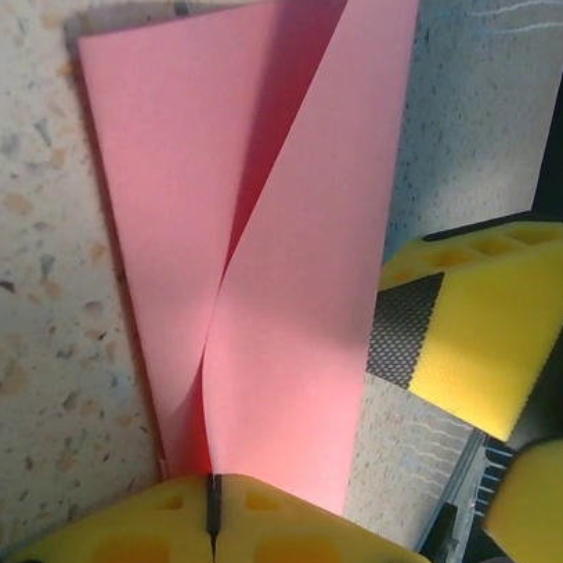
Query: The paper plane at 298,293, relative to the gripper: left side or right side?
Result: Right.
